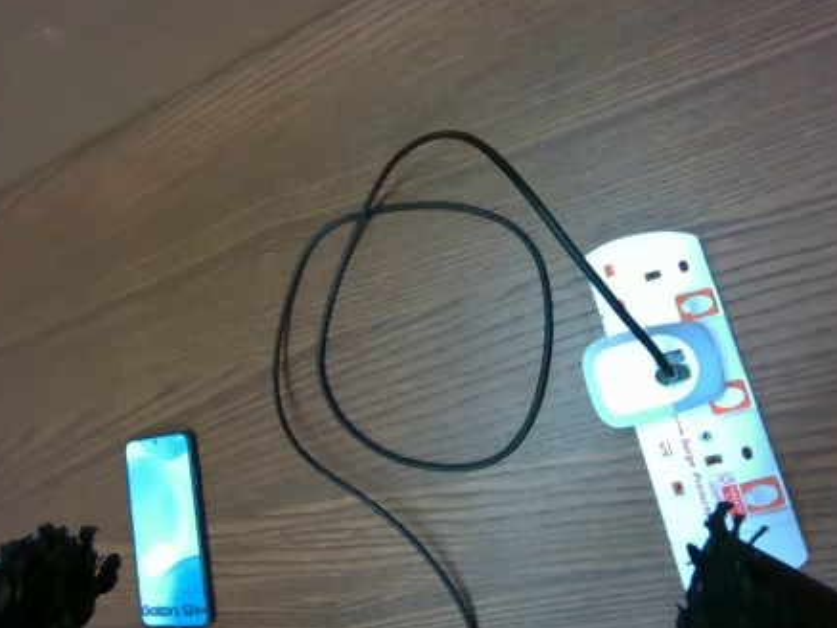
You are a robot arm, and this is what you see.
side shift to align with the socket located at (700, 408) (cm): right 17
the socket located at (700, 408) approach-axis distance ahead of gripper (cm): 23
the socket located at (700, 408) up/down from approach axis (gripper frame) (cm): down 11
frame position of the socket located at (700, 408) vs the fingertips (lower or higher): higher
